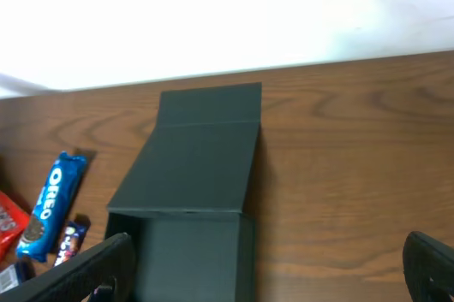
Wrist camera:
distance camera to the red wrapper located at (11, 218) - 50 centimetres.
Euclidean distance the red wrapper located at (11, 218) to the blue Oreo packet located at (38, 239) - 10 centimetres.
